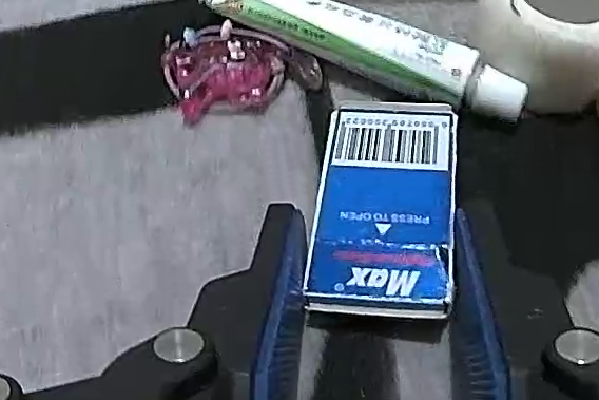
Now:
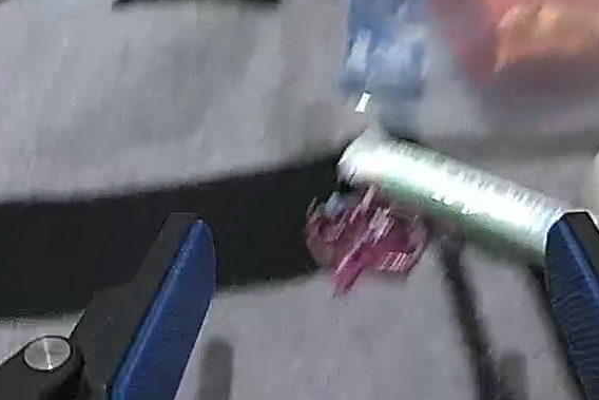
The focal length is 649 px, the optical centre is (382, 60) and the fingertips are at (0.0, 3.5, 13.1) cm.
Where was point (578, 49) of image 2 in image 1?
out of view
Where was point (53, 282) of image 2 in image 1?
out of view
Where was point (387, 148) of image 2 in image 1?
out of view
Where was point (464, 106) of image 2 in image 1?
out of view
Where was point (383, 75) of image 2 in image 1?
out of view
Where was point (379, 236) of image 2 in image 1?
[232, 67]
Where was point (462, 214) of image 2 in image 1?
[325, 42]
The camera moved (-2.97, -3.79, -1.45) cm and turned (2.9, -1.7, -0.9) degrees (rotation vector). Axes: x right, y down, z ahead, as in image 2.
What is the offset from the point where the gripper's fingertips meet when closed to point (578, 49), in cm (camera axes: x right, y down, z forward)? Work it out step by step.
In image 1: out of view, so can't triangulate
Depth by eye: about 18.1 cm
Right of the camera = (x - centre x) * depth / focal length = (578 - 382) * 18.1 / 649 = 5.5 cm
Down from the camera = (y - centre y) * depth / focal length = (49 - 60) * 18.1 / 649 = -0.3 cm
Offset = (right, down, depth) - fingertips = (5.5, -0.3, 18.1) - (0.0, 3.5, 13.1) = (5.5, -3.8, 5.0) cm
Between the fingers? no
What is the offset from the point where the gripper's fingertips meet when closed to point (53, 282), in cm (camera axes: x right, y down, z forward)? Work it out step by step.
In image 1: out of view, so can't triangulate
Depth by eye: about 14.7 cm
Right of the camera: about -8.6 cm
Down from the camera: about 5.8 cm
Offset = (right, down, depth) - fingertips = (-8.6, 5.8, 14.7) - (0.0, 3.5, 13.1) = (-8.6, 2.3, 1.6) cm
Between the fingers? no
